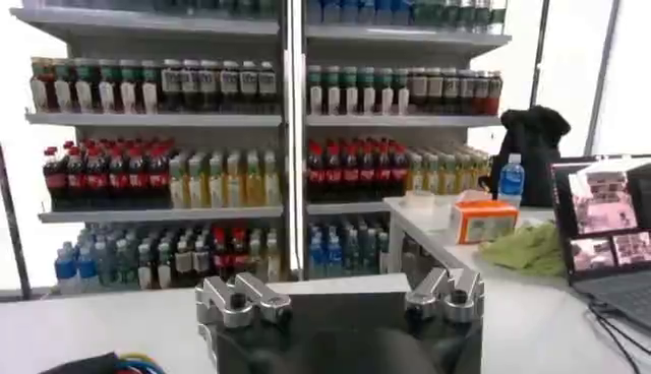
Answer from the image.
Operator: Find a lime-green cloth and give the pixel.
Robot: (529, 249)
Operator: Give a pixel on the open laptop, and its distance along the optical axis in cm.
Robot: (609, 217), 67 cm
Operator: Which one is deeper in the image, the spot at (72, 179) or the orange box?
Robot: spot at (72, 179)
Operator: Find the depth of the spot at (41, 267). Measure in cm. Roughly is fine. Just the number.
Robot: 193
